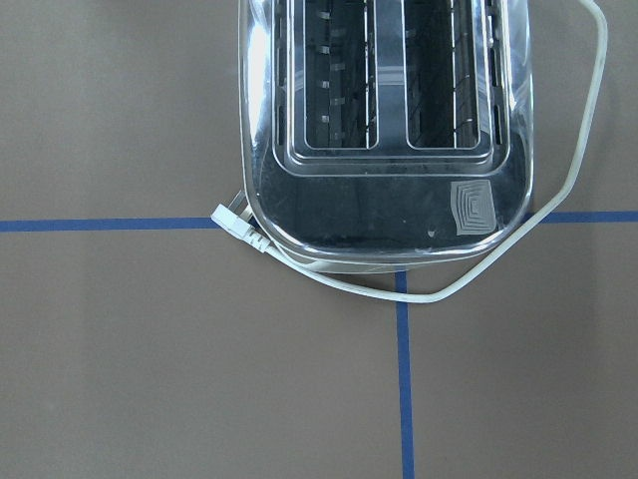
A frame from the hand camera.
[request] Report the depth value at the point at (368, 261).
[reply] 9.4 inches.
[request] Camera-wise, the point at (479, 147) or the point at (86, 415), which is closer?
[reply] The point at (479, 147).
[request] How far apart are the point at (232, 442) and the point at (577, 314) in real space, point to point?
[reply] 12.8 inches.
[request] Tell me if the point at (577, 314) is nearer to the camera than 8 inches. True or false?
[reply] False.
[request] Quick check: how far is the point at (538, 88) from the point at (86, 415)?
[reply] 19.9 inches.
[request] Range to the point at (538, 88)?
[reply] 17.2 inches.
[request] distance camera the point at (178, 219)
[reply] 16.5 inches.
